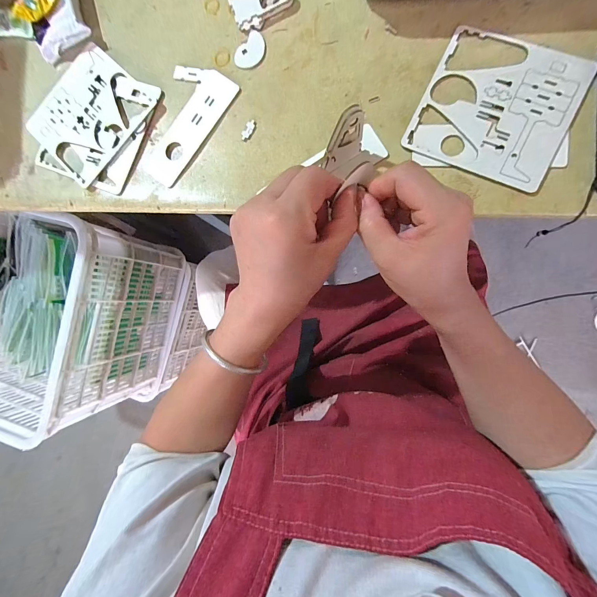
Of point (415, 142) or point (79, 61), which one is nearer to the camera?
point (415, 142)

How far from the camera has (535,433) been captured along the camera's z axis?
0.25m

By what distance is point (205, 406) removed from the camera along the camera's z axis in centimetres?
28.2

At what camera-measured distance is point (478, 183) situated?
0.997 feet

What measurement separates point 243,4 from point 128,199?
0.27 metres

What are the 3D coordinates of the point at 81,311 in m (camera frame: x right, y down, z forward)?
(-0.400, 0.024, 0.542)

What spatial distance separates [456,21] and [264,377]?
520 millimetres

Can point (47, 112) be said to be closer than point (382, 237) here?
No

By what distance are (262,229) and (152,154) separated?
27.1cm

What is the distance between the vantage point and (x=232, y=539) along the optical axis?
18.7 centimetres

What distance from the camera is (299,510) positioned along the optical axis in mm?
204

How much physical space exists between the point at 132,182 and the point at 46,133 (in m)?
0.15

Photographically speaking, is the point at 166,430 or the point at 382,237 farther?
the point at 166,430

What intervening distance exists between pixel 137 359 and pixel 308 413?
55.8cm

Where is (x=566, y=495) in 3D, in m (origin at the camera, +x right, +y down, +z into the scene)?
(0.206, 0.151, 0.226)

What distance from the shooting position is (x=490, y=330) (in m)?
0.25

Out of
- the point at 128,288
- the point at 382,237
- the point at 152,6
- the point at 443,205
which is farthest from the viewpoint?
the point at 128,288

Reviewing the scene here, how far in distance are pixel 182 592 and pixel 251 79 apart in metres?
0.47

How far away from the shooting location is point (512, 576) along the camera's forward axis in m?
0.16

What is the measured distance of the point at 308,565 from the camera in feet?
0.58

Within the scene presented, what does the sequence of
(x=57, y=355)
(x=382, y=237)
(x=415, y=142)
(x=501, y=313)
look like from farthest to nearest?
(x=501, y=313) → (x=57, y=355) → (x=415, y=142) → (x=382, y=237)

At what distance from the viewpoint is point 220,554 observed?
0.589ft

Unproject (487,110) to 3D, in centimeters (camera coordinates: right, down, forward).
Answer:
(19.6, -19.5, 30.5)
